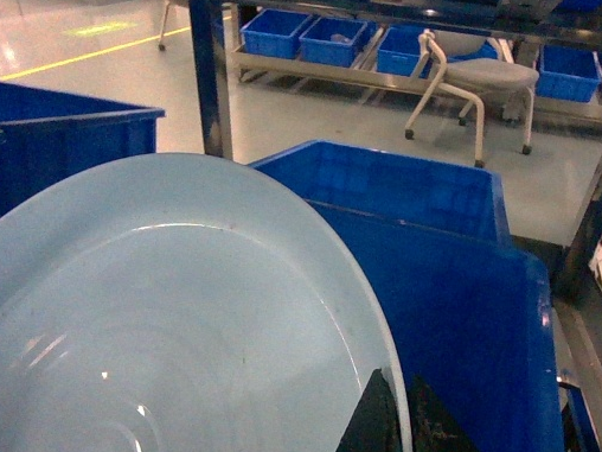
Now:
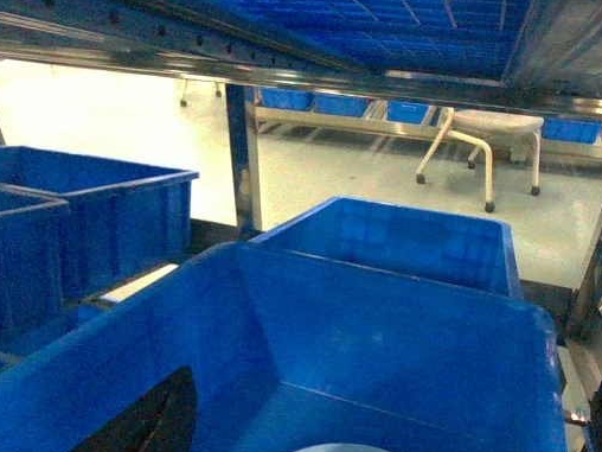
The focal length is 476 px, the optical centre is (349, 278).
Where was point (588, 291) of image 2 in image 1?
[580, 247]
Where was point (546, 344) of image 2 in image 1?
[538, 296]
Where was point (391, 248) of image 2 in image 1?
[373, 197]
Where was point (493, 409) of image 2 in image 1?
[475, 369]
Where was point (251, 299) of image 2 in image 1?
hidden
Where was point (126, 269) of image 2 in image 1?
hidden
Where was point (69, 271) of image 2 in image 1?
hidden
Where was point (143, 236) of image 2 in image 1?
hidden
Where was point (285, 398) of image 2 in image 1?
hidden
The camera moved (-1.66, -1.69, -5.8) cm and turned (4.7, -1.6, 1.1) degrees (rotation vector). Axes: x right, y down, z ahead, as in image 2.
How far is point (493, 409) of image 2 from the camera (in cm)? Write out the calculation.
Match in image 1: (475, 369)
Lens distortion: small
Corrected for the turn = (475, 369) rotated by (-4.7, 1.6, -1.1) degrees = (494, 408)
Shift in x = 494 - 493 = 1 px, too small to triangulate
Depth by eye: about 46.5 cm
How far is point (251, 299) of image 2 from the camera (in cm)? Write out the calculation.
Match in image 1: hidden, so can't triangulate
Depth by eye: about 51.7 cm
